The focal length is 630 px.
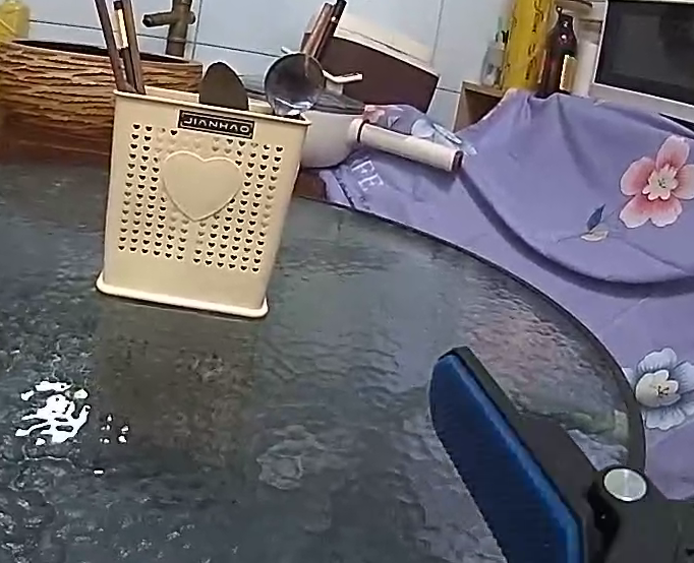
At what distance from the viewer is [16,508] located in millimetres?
234

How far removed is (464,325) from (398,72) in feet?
2.655

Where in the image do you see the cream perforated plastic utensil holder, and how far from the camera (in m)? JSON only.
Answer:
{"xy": [196, 202], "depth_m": 0.440}

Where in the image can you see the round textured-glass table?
[387, 510]

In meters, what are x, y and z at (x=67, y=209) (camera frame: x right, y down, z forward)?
(-0.294, -0.072, 0.612)

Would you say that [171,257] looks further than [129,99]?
Yes

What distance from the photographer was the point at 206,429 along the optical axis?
1.100ft

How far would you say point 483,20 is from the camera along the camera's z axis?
4.990ft

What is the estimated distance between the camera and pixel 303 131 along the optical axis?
1.423 feet

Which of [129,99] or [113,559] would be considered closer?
[113,559]

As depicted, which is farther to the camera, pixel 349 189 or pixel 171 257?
pixel 349 189

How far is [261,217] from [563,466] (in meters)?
0.387

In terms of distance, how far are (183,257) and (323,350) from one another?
12.6 cm

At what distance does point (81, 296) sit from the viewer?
44.2 centimetres

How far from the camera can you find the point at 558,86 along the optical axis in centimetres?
127.6

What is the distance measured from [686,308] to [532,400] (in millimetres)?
494

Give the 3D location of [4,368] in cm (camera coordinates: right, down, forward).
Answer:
(-19.7, 5.8, 32.7)

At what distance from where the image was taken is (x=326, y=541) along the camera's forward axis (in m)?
0.278

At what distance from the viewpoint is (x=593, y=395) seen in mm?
488
